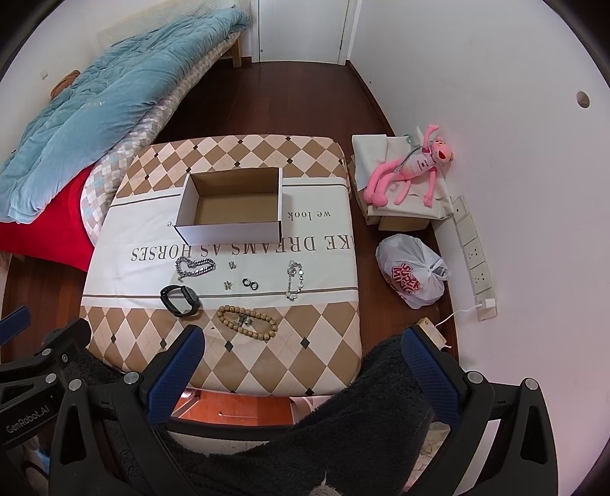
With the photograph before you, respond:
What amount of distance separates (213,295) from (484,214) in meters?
0.79

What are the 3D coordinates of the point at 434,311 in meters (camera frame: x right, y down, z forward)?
(0.542, 0.214, 0.845)

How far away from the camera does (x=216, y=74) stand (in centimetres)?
157.4

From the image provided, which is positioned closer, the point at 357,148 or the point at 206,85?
the point at 357,148

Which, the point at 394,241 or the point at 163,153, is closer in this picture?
the point at 163,153

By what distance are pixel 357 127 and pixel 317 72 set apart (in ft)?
3.13

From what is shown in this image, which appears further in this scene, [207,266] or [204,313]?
[207,266]

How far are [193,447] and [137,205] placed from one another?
513 millimetres

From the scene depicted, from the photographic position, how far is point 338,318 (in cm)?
37.2

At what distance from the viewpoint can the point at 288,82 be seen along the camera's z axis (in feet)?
4.93

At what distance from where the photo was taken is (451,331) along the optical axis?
2.441ft

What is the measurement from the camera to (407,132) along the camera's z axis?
1.00 meters

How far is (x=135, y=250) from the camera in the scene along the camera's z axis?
39.2cm

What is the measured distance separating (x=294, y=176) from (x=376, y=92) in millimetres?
1387

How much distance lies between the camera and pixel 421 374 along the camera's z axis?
0.08 meters

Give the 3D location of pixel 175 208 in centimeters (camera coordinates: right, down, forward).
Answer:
(-26.9, -10.6, 43.5)

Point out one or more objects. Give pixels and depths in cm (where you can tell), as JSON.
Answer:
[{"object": "empty white cardboard box", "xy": [233, 208], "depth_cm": 43.9}, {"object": "pink plush toy", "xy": [414, 172], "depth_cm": 80.4}, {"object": "chequered cloth", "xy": [324, 343], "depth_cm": 35.4}, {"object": "black band", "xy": [180, 300]}, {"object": "thin silver bracelet", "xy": [294, 279]}, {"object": "wooden bead bracelet", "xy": [247, 322]}]

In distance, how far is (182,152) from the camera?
503 mm
